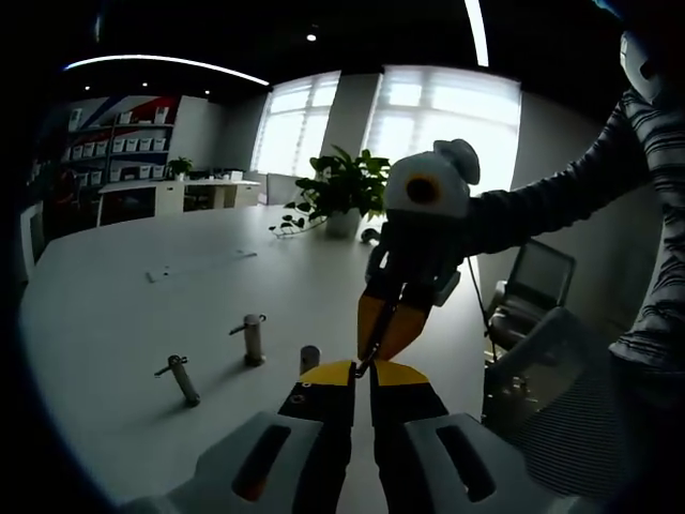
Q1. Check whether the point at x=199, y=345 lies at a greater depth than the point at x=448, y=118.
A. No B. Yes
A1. A

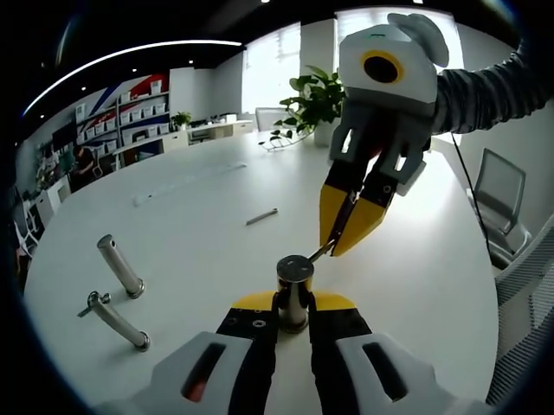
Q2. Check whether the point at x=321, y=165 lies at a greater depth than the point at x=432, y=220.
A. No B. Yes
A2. B

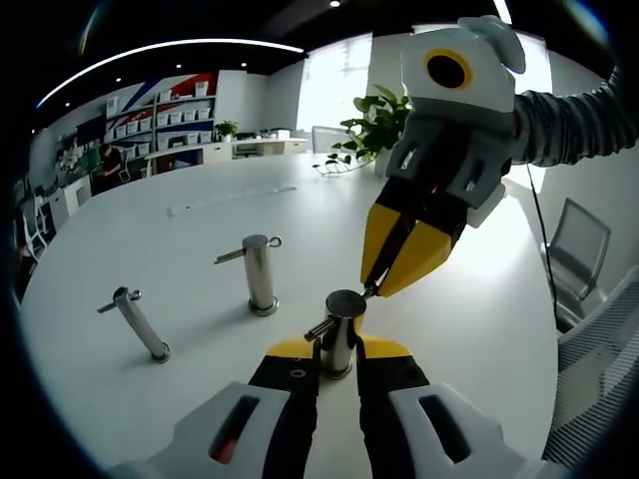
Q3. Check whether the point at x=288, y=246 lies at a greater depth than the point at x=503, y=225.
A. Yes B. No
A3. B

